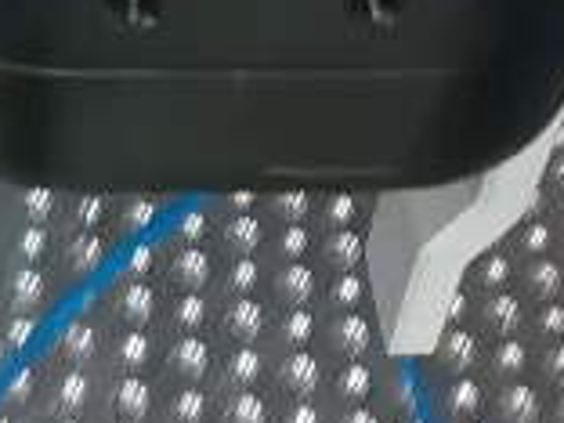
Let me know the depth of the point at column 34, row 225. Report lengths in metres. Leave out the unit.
0.279

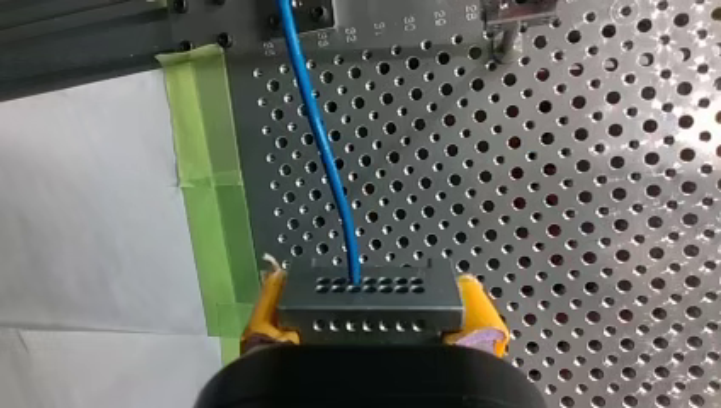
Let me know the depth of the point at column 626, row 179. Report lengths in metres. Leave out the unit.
0.325

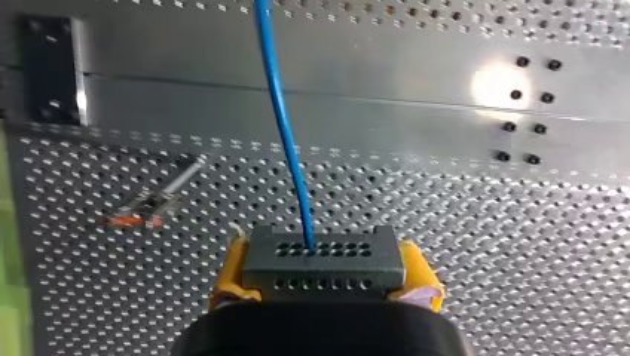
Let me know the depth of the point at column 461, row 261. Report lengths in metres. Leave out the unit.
0.483

